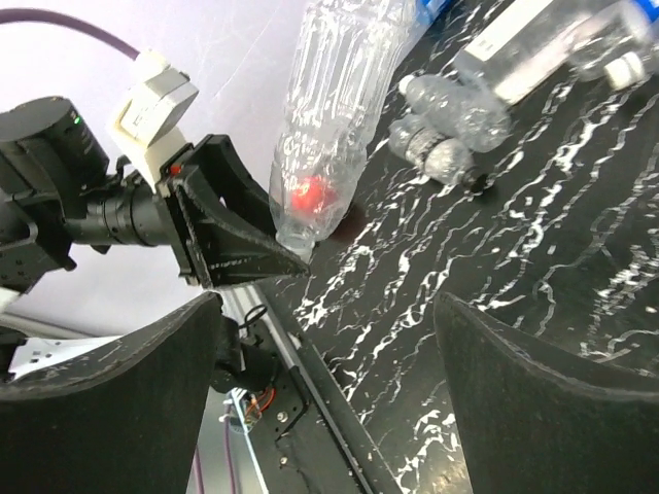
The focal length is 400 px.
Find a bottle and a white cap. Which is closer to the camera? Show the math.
Bottle: pixel (460, 112), depth ≈ 50.4 cm
White cap: pixel (625, 71), depth ≈ 40.4 cm
Compare the depths: 40.4 < 50.4
Closer to the camera: white cap
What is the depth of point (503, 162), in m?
0.50
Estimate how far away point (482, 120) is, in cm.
48.5
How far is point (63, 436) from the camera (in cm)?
6.1
